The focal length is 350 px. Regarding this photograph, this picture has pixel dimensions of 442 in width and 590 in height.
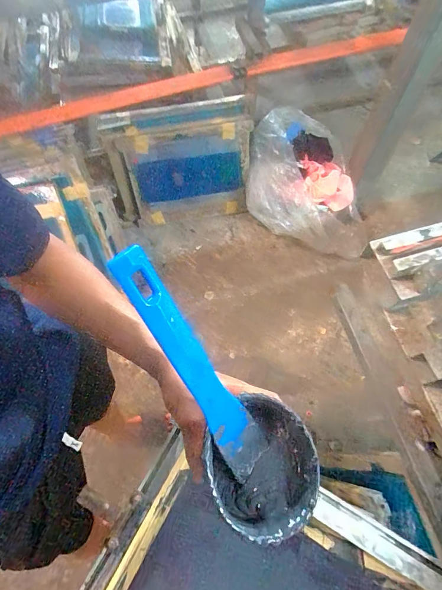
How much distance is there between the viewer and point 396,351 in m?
0.530

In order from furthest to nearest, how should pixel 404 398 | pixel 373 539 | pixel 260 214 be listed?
pixel 260 214
pixel 404 398
pixel 373 539

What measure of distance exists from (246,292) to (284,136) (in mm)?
632

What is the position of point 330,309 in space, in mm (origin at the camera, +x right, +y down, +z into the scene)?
(439, 58, 1395)

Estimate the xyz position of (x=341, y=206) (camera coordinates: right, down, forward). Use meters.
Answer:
(0.507, -0.375, 1.470)

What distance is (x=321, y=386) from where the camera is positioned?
130.1 cm

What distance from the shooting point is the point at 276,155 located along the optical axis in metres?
1.382

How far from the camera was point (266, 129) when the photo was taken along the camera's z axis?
1.391 m

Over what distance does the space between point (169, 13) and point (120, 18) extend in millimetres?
266

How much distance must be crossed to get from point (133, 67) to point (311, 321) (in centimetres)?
119.2

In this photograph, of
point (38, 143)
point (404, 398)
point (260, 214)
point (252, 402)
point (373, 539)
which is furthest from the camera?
point (260, 214)

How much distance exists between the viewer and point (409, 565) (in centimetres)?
45.3

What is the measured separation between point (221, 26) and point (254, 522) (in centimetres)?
227.9

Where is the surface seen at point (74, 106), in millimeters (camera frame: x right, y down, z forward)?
(-552, -712, 1315)

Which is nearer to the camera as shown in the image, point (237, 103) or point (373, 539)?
point (373, 539)

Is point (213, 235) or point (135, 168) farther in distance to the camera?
point (213, 235)

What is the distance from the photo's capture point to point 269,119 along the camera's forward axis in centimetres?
140.2

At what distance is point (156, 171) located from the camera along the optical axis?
1.382m

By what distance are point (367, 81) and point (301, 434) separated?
6.443 feet

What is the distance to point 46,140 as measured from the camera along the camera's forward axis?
124.7 cm

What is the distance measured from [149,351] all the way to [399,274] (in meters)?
0.365

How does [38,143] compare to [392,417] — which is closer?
[392,417]

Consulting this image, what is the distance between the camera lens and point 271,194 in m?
1.415
